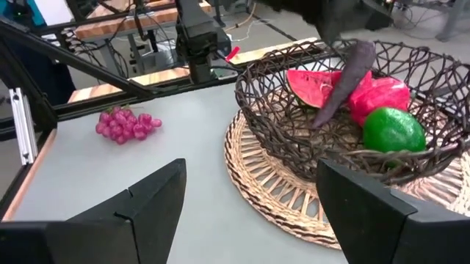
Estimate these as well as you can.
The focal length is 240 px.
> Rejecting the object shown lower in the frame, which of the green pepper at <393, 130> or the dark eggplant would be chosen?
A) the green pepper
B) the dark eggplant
B) the dark eggplant
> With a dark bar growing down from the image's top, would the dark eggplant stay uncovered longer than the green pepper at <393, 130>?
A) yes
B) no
B) no
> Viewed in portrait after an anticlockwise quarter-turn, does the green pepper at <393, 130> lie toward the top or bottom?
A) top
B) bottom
A) top
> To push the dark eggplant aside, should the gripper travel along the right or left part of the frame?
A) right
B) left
A) right
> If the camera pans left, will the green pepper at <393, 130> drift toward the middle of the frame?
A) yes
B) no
B) no
